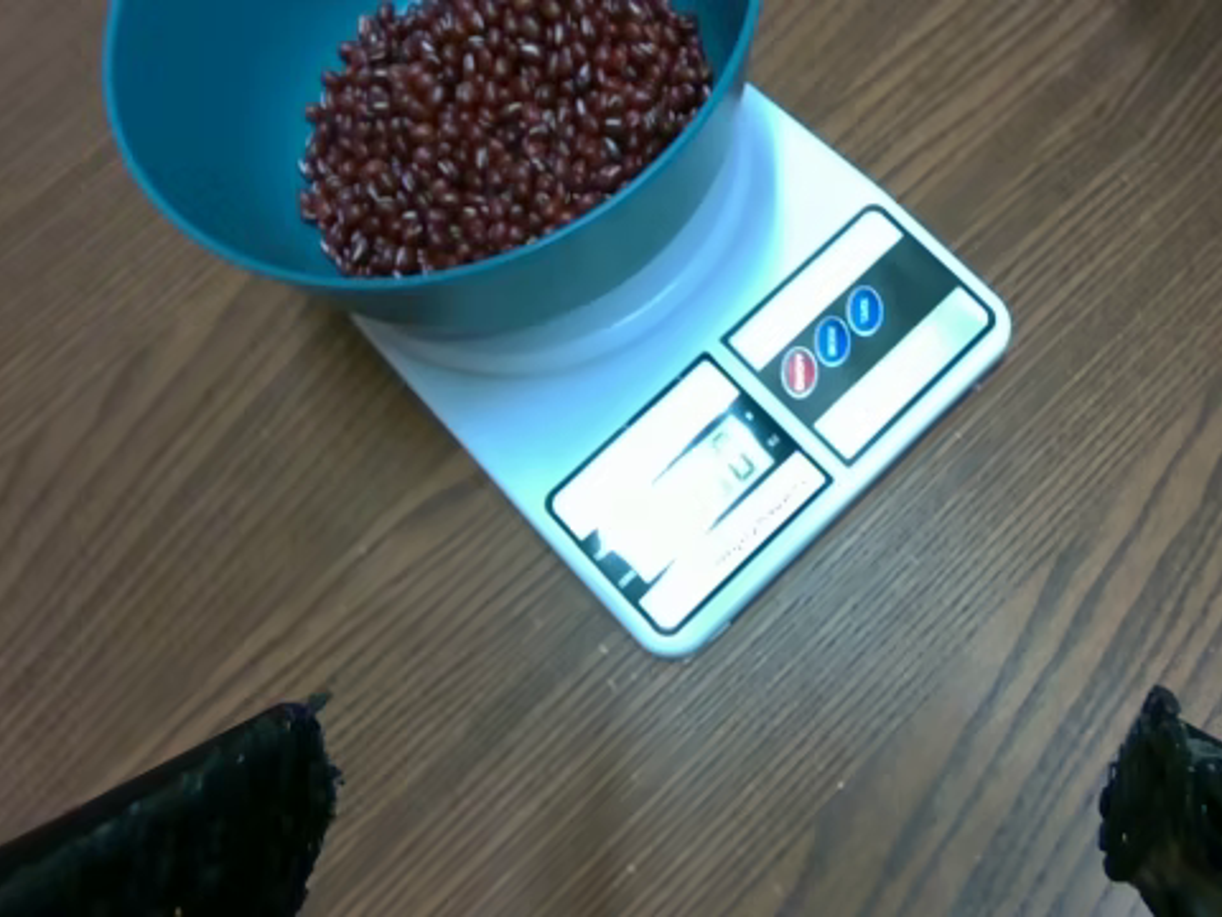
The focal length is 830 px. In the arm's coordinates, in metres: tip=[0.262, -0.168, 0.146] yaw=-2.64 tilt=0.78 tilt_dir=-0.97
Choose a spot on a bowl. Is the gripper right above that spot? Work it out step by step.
Bowl: pixel (215, 62)
Going straight down, the gripper lands at: (784, 742)
Error right in the picture ≈ -0.154 m
Error up in the picture ≈ 0.179 m
Picture right, in the arm's axes = (cos(yaw), sin(yaw)) = (cos(-2.64), sin(-2.64)) = (-0.877, -0.481)
Picture up, in the arm's axes = (-sin(yaw), cos(yaw)) = (0.481, -0.877)
Move = error right × picture right + error up × picture up = -0.154 × (-0.877, -0.481) + 0.179 × (0.481, -0.877) = (0.221, -0.083) m
Goal = tip + move = (0.262, -0.168) + (0.221, -0.083) = (0.483, -0.251) m
Length of the move = √(0.221² + (-0.083)²) = 0.236 m
Lined up (within 0.02 m)? 0.236 ≥ 0.02, so no
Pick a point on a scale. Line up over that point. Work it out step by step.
Scale: pixel (691, 419)
Going straight down, the gripper lands at: (784, 742)
Error right in the picture ≈ -0.026 m
Error up in the picture ≈ 0.092 m
Picture right, in the arm's axes = (cos(yaw), sin(yaw)) = (cos(-2.64), sin(-2.64)) = (-0.877, -0.481)
Picture up, in the arm's axes = (-sin(yaw), cos(yaw)) = (0.481, -0.877)
Move = error right × picture right + error up × picture up = -0.026 × (-0.877, -0.481) + 0.092 × (0.481, -0.877) = (0.067, -0.068) m
Goal = tip + move = (0.262, -0.168) + (0.067, -0.068) = (0.329, -0.236) m
Length of the move = √(0.067² + (-0.068)²) = 0.095 m
Already lined up (within 0.02 m)? 0.095 ≥ 0.02, so no
